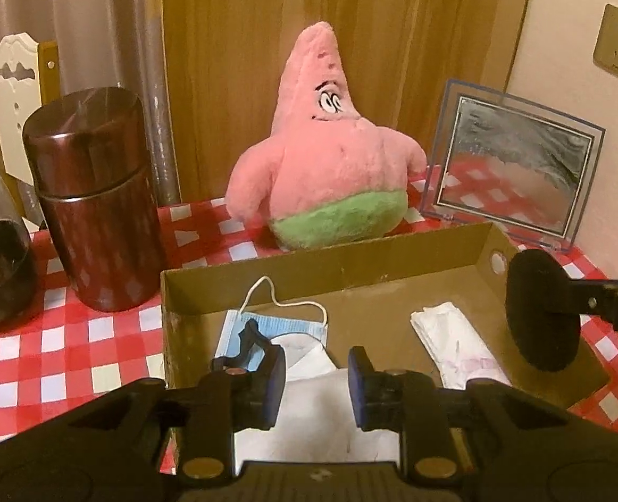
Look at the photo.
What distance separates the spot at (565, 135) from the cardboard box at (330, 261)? Around 33.5 cm
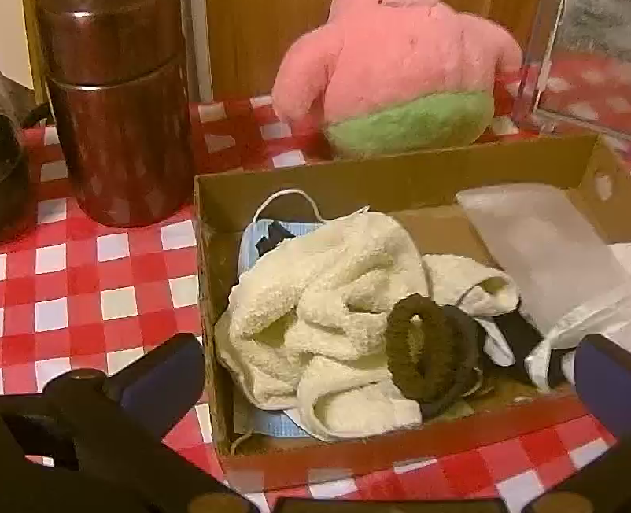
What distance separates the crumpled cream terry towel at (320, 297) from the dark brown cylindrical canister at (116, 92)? Around 20.6 cm
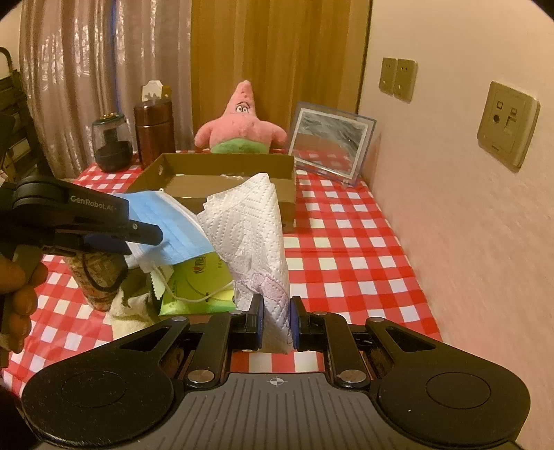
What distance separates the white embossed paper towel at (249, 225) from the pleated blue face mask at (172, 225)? Around 14.6 cm
